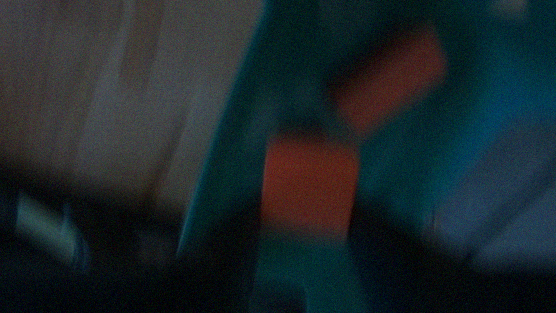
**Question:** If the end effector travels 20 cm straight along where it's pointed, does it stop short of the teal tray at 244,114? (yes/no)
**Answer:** No

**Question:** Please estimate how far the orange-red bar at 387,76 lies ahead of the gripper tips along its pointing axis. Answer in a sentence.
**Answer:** Looking down the gripper's axis, the fingertips are behind the orange-red bar at 387,76 by 5.9 cm.

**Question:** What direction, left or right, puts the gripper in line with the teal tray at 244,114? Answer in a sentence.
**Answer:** For alignment with the teal tray at 244,114, the direction of travel is left.

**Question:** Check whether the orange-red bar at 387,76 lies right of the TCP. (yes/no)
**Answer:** Yes

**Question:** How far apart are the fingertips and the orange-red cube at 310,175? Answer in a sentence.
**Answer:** The separation between the fingertips and the orange-red cube at 310,175 measures 2.3 cm.

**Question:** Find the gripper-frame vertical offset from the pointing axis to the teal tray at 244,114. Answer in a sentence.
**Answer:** For the arm to point straight at the teal tray at 244,114, its up/down shift in the gripper's own frame is 2.1 cm up.

